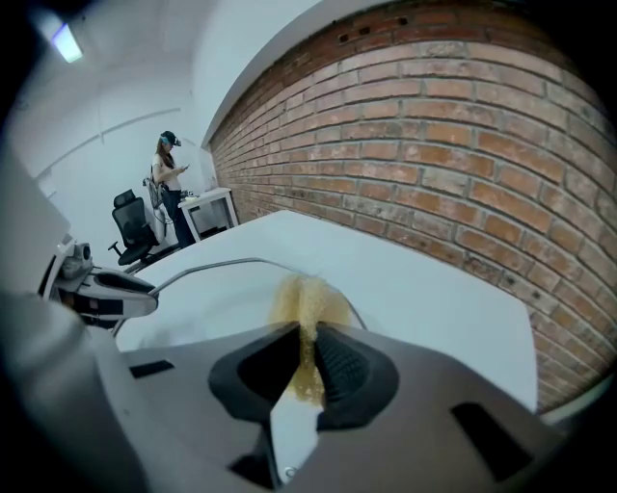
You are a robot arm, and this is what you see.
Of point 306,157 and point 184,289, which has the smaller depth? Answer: point 184,289
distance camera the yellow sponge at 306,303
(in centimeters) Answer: 11.3 cm
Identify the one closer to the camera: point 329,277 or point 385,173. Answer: point 329,277
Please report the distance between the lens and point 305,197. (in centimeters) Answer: 65.0 cm
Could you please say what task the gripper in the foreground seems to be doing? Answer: Holding a soft, yellowish object over a table
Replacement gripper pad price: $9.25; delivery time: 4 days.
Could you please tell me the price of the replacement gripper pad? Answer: The replacement gripper pad costs $9.25.
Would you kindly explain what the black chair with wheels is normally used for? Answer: It is normally used for sitting on while working at a desk.
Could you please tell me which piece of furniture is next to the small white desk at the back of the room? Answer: A black office chair
